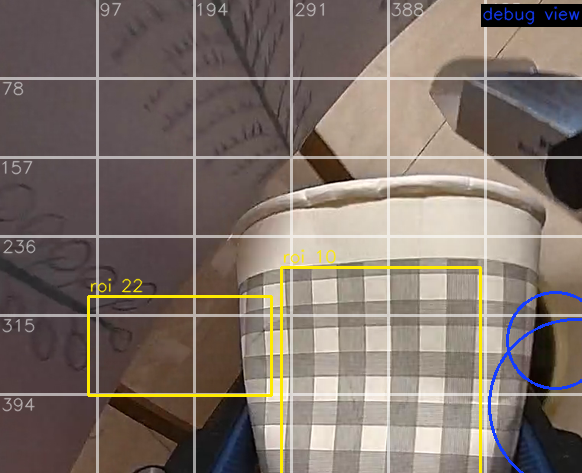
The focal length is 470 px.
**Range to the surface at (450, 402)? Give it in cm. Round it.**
8 cm from the camera.

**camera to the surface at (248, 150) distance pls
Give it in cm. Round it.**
Somewhere near 14 cm.

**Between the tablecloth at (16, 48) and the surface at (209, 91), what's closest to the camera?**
The tablecloth at (16, 48) is the nearer one.

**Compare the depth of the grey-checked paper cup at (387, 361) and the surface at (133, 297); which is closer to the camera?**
The grey-checked paper cup at (387, 361) is closer.

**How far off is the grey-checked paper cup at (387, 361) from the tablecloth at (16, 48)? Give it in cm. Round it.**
Roughly 10 cm.

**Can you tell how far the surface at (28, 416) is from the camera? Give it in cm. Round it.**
Estimated at 11 cm.

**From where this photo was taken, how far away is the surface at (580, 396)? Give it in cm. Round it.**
57 cm, roughly.

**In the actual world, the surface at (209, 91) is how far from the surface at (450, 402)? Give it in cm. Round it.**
roughly 9 cm

